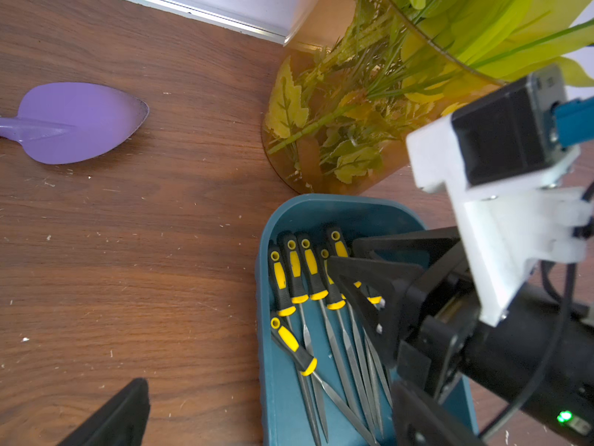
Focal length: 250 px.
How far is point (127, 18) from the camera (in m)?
0.28
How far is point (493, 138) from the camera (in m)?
0.09
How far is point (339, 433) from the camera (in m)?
0.23
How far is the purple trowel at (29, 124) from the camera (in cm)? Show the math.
True size ≈ 5.9 cm
Opposite edges: (29, 90), (29, 156)
Apparent size = 156 − 90 = 66 px
Distance = focal length × true size ÷ apparent size = 250 × 5.9 ÷ 66 = 22.3 cm
